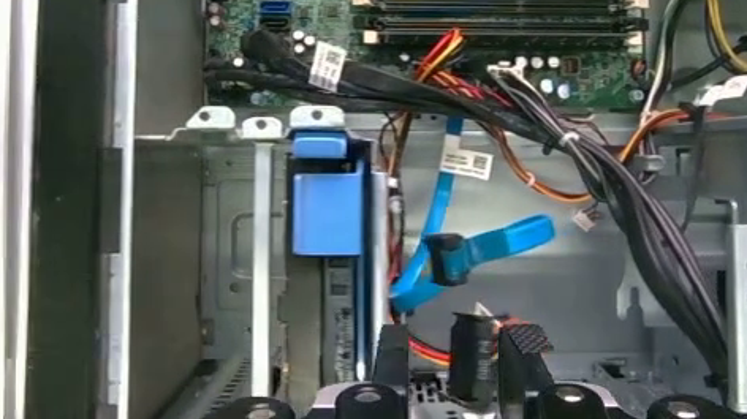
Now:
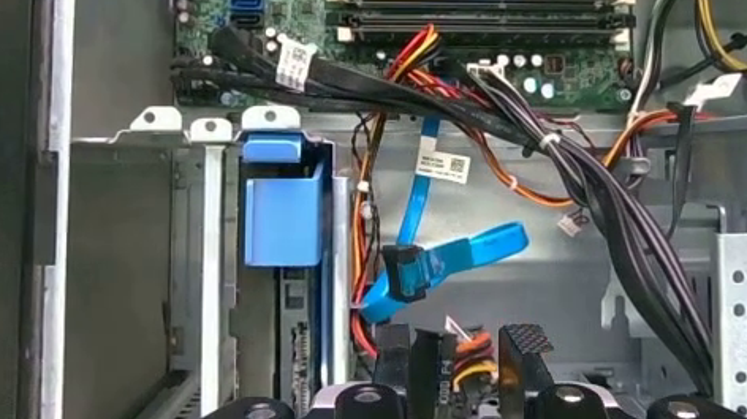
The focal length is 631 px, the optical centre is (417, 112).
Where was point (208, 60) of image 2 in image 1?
[238, 62]
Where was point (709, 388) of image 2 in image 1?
[724, 370]
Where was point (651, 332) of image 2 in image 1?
[667, 320]
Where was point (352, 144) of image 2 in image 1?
[379, 142]
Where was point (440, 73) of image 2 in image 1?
[463, 74]
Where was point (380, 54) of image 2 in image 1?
[404, 56]
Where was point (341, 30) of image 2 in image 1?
[367, 33]
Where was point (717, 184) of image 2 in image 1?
[729, 179]
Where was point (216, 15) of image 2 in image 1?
[245, 18]
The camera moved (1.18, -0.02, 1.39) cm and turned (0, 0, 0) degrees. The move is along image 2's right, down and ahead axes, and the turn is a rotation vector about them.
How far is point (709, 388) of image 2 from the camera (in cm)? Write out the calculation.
Same point in image 1: (724, 370)
Lens distortion: small
Without the rotation = (724, 370) rotated by (0, 0, 0) degrees = (724, 370)
Disparity in y = 370 - 388 = -18 px
Pixels from centre = 370 - 112 = 258 px
Depth = (focal length * move down - pixels from centre * move ahead) / disparity = (631 * (-0.02) - 258 * 1.39) / (-18) = (-12.62 - 358.62) / (-18) = -371.24 / (-18) = 20.6 cm
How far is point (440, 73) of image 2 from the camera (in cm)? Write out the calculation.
Same point in image 1: (463, 74)
Lens distortion: small
Without the rotation = (463, 74) rotated by (0, 0, 0) degrees = (463, 74)
Disparity in x = 463 - 440 = 23 px
Pixels from centre = 463 - 417 = 46 px
Depth = (focal length * move right - pixels from centre * move ahead) / disparity = (631 * 1.18 - 46 * 1.39) / 23 = (744.58 - 63.94) / 23 = 680.64 / 23 = 29.6 cm
